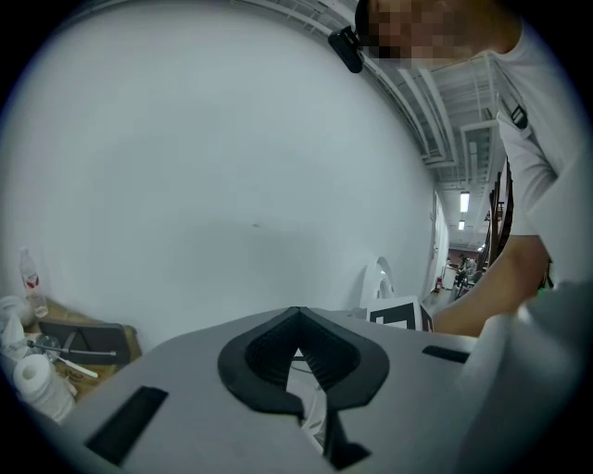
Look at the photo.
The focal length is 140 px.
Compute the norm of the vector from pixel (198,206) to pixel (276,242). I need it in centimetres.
26.5cm
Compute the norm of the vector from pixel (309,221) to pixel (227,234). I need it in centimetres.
29.9cm
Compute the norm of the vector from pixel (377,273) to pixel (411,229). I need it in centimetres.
89.9cm
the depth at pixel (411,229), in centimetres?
114.7cm
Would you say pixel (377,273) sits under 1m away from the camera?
yep
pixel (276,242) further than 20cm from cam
yep
